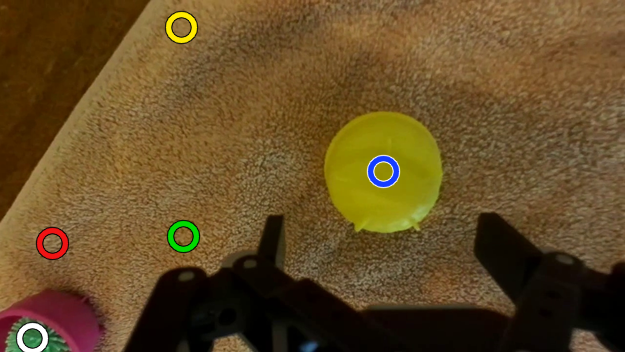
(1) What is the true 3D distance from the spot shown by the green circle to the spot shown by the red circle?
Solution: Roughly 3.4 inches.
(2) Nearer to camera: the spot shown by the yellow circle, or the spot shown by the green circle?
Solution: The spot shown by the yellow circle is in front.
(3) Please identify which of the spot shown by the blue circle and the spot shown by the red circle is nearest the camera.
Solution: That would be the spot shown by the blue circle.
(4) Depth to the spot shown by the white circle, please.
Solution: Close to 8.4 inches.
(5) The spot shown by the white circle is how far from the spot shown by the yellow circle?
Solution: I get 7.9 inches.
